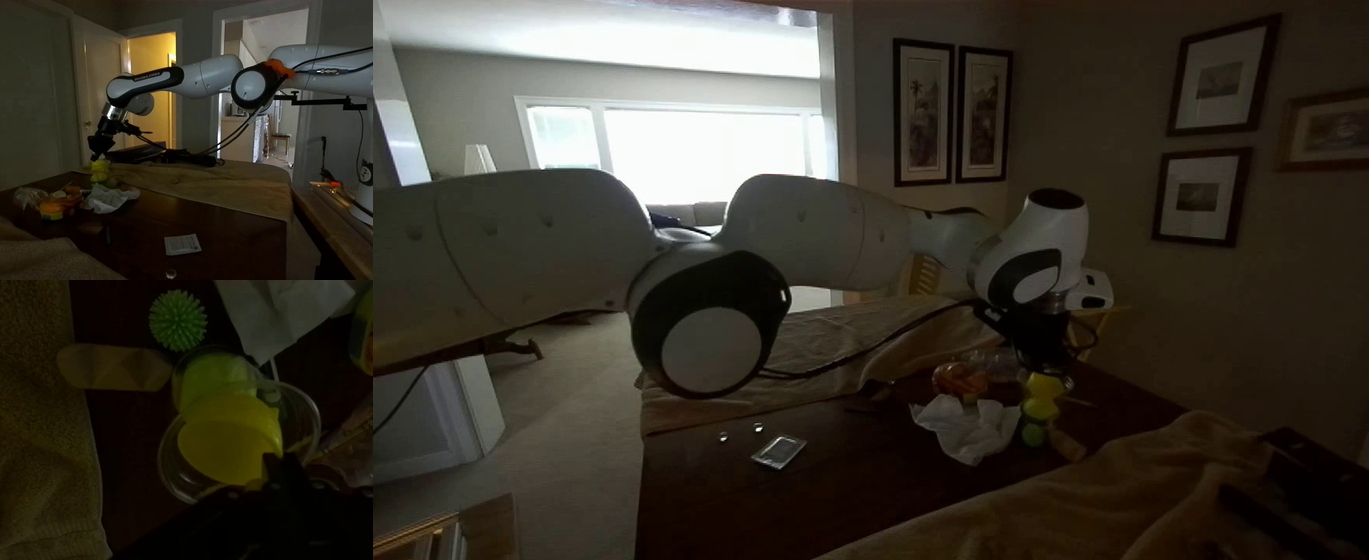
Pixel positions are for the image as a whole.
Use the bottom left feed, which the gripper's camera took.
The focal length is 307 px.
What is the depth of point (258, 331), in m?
0.216
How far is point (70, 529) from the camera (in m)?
0.331
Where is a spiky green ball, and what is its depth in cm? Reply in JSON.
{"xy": [177, 321], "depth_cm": 21.0}
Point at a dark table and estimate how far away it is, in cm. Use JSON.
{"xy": [132, 459], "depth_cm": 29.5}
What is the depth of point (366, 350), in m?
0.245
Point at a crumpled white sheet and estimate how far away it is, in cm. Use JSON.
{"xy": [282, 316], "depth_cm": 21.5}
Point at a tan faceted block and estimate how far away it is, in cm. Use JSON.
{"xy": [115, 367], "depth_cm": 21.8}
